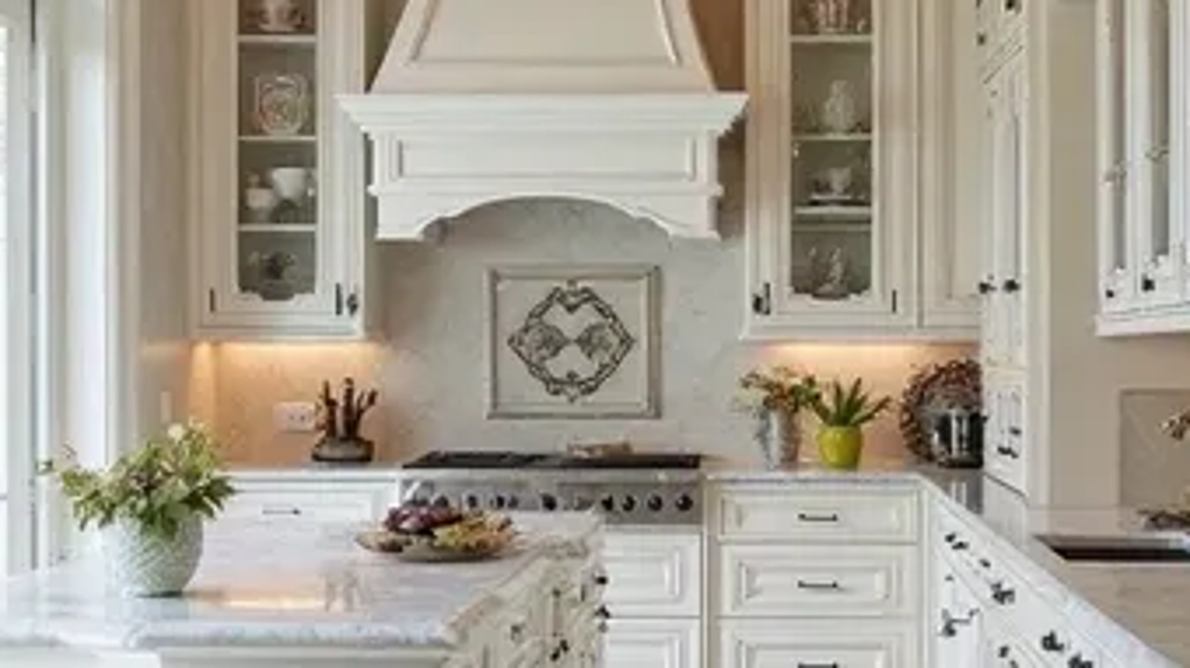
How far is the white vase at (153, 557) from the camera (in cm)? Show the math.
Opposite edges: (100, 539), (205, 539)
True size: about 17.1 cm
Apparent size = 205 - 100 = 105 px
Focal length: about 2100 px
Distance from the camera = focal length * true size / apparent size = 2100 * 17.1 / 105 = 342.0 cm
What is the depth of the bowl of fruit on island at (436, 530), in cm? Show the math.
Opposite edges: (357, 538), (515, 538)
True size: about 30.8 cm
Apparent size = 515 - 357 = 158 px
Distance from the camera = focal length * true size / apparent size = 2100 * 30.8 / 158 = 409.4 cm
